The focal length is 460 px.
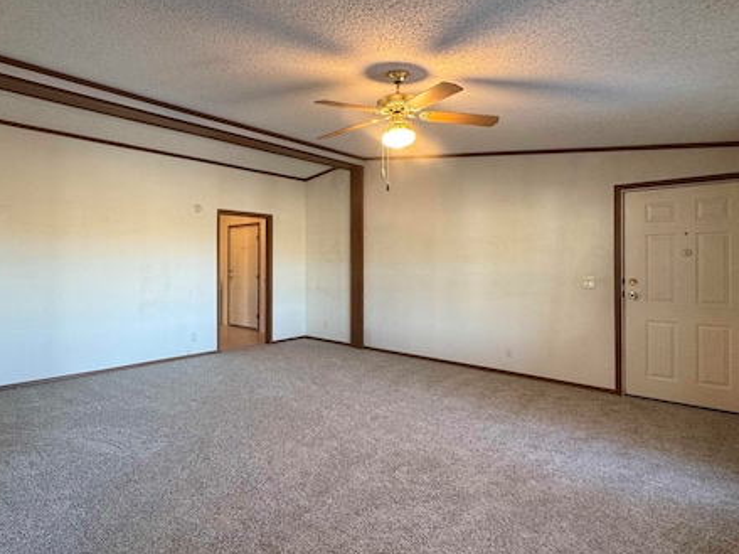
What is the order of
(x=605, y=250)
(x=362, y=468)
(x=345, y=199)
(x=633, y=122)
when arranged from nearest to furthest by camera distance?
1. (x=362, y=468)
2. (x=633, y=122)
3. (x=605, y=250)
4. (x=345, y=199)

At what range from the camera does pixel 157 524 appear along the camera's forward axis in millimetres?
2203

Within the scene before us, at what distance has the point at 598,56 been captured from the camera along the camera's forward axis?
2.77 metres

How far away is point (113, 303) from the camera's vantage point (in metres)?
4.98

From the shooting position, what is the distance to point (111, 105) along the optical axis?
11.0ft

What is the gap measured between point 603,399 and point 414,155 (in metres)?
3.35

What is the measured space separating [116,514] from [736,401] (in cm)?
498

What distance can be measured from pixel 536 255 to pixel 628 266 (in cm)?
85

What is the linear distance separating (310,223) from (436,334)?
9.20 ft

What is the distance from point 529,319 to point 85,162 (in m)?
5.24

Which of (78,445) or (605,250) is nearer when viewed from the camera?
(78,445)

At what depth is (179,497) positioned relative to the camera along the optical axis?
2.46 metres

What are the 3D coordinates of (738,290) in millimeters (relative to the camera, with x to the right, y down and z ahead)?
(3129, 104, 4422)

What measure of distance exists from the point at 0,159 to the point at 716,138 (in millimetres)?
6590

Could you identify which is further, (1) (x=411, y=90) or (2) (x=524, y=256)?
(2) (x=524, y=256)

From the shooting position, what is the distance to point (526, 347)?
5.41 m

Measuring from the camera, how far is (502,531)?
95.7 inches

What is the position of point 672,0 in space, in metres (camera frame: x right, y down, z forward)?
(1.33, -1.24, 2.20)

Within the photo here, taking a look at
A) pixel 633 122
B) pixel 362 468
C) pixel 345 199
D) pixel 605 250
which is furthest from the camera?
pixel 345 199

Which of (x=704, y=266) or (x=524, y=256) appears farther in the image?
(x=524, y=256)

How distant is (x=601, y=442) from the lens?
3.70 m

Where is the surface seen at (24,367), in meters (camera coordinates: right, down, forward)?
(-3.53, 0.93, 4.24)

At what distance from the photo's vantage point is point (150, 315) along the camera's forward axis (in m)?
5.38
